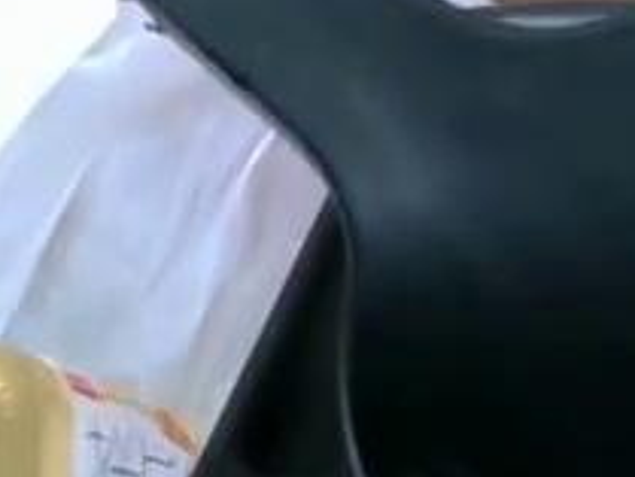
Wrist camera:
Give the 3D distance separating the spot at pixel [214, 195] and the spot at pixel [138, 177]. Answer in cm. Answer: 3.5
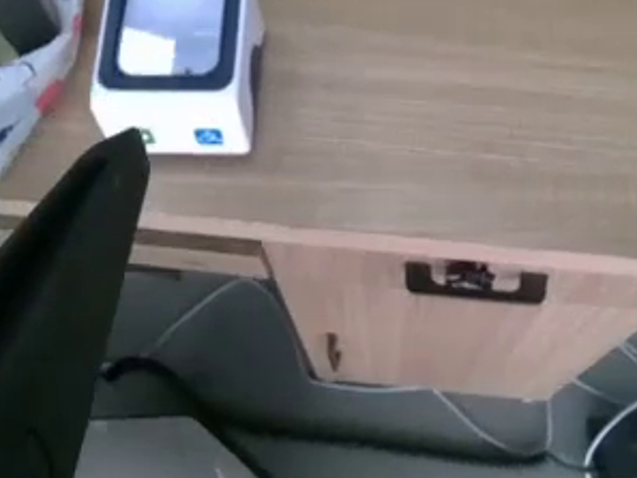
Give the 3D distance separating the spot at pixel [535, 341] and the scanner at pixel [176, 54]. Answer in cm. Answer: 46.3
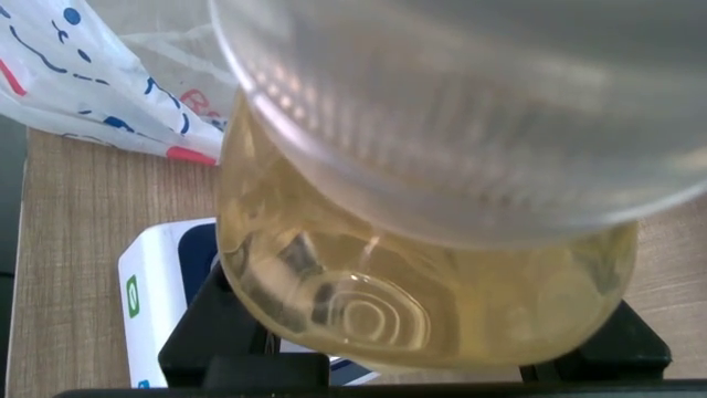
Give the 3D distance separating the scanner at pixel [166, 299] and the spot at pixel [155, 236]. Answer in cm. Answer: 2.9
